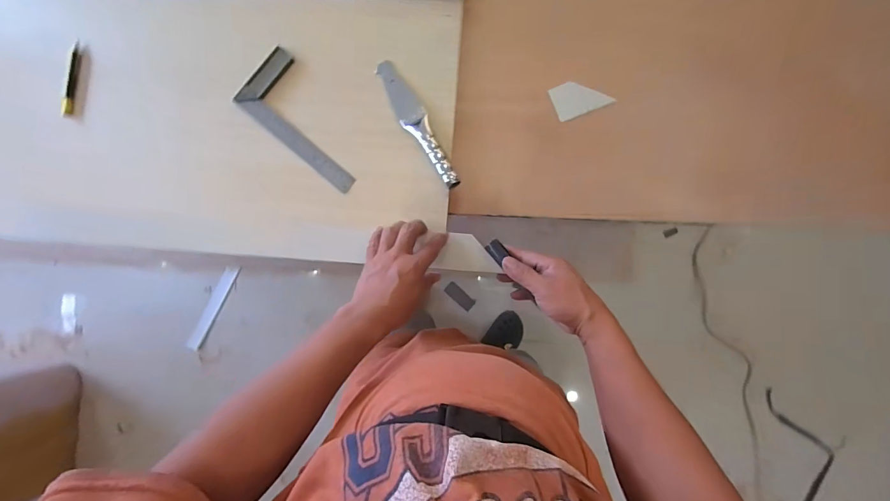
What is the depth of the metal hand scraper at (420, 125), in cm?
51.2
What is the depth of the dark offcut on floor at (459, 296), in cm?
129.3
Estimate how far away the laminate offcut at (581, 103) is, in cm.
53.1
